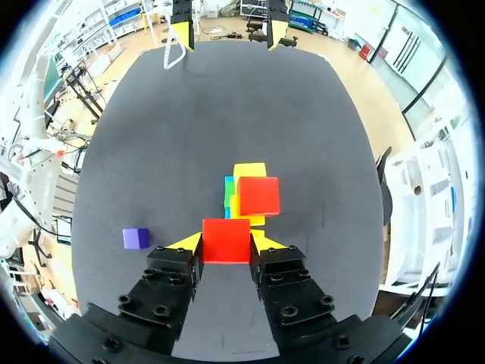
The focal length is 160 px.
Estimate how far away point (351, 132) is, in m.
0.29
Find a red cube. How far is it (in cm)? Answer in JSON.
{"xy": [258, 192], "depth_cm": 11.9}
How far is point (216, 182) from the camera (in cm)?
24.2
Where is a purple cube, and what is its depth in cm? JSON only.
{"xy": [135, 238], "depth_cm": 18.1}
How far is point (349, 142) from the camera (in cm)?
27.6
